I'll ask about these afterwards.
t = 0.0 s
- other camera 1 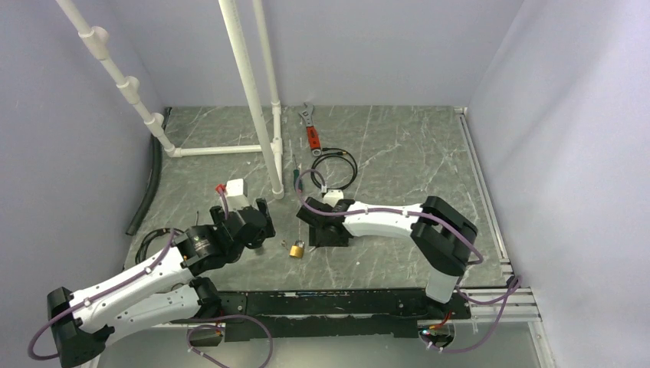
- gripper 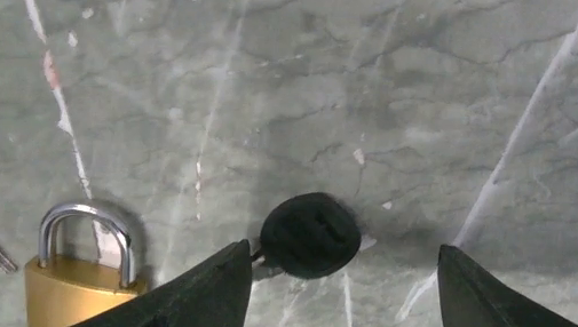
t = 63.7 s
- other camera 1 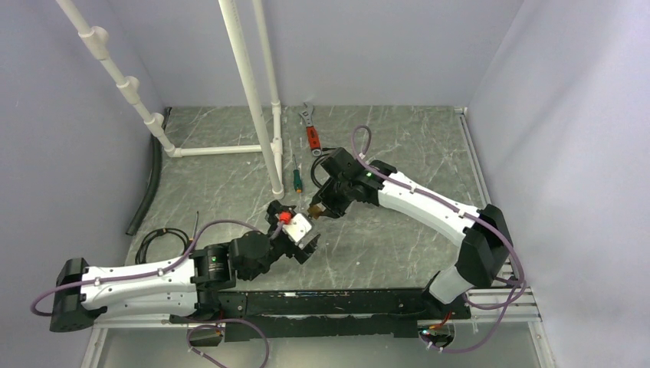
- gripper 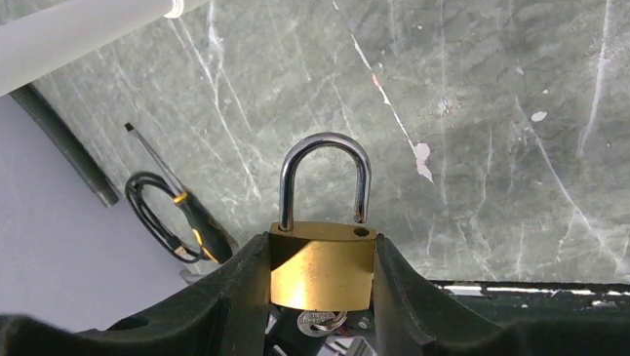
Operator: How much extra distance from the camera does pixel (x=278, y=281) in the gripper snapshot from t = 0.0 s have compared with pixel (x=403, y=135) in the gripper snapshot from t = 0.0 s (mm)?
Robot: 30 mm.
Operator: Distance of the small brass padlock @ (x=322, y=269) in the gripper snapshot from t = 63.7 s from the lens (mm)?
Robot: 143 mm.
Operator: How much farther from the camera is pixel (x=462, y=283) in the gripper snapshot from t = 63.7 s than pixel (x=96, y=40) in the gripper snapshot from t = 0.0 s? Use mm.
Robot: 208 mm.
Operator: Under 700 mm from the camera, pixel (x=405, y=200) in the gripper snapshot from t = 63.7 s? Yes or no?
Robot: Yes.
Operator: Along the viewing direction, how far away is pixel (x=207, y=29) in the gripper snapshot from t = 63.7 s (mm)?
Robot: 326 mm.
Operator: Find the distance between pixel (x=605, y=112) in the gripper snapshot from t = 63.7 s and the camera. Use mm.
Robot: 206 mm.
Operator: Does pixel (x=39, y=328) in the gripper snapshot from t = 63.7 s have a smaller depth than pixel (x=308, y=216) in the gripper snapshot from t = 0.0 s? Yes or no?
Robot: Yes.
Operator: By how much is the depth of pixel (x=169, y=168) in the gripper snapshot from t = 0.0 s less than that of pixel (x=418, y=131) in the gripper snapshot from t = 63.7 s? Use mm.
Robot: 125 mm.
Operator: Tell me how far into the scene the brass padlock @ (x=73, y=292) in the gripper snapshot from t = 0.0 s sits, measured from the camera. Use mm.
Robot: 165 mm.
